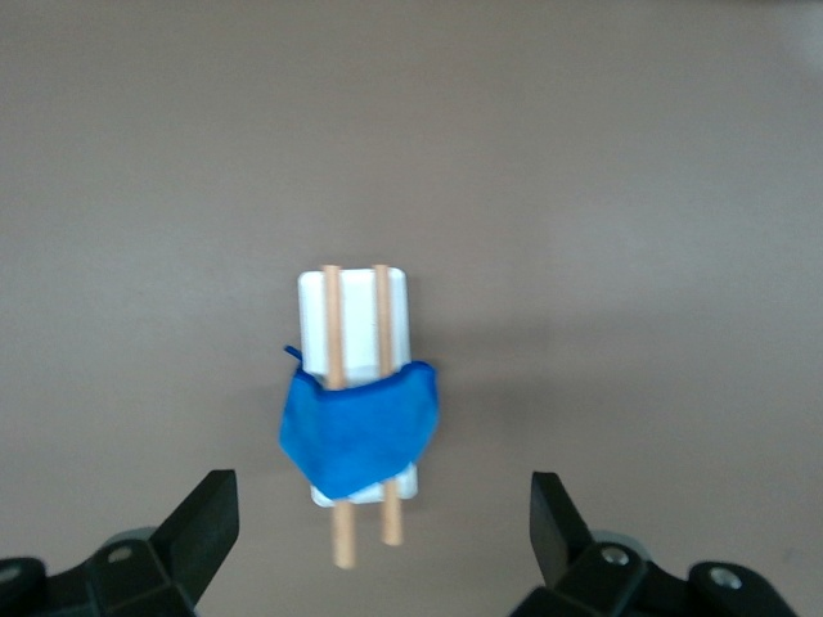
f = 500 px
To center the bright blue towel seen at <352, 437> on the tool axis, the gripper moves 4 cm left and 6 cm down.
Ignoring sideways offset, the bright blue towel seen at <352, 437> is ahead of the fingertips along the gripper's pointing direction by 23 cm.
